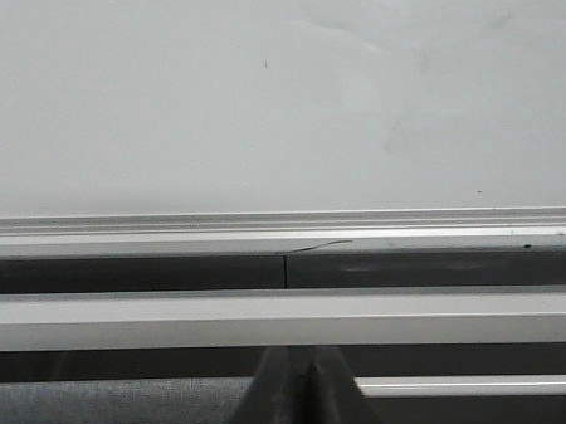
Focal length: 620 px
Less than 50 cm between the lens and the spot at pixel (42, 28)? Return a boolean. True
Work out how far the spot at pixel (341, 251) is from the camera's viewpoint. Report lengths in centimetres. 26.8 cm.
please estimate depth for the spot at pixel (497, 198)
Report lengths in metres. It's roughly 0.261 m from the lens.
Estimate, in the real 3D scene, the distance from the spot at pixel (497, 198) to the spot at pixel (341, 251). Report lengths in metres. It's about 0.070 m.
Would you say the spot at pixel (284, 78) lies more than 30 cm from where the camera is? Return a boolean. False
